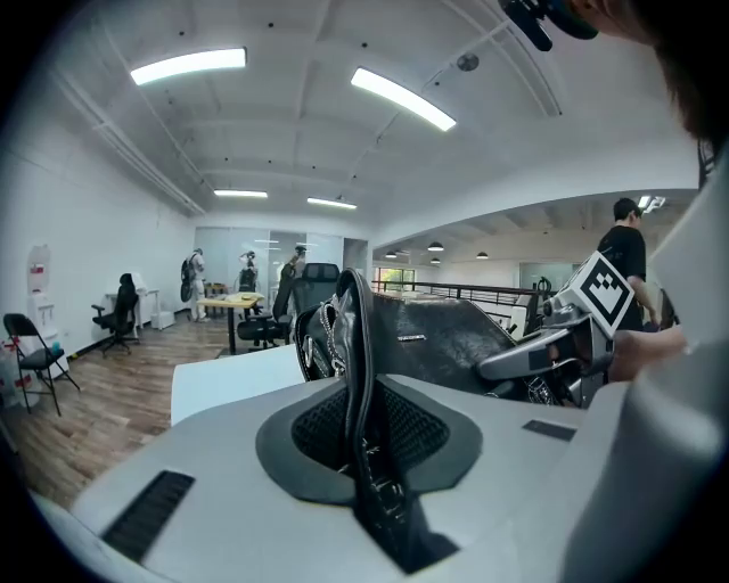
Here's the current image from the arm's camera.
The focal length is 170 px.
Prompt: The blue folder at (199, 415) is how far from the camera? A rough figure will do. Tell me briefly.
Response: There isn't a blue folder in this view.

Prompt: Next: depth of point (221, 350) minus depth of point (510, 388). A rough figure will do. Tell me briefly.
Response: 1.8m more distance.

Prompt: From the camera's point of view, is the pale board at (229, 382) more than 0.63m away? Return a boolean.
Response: False

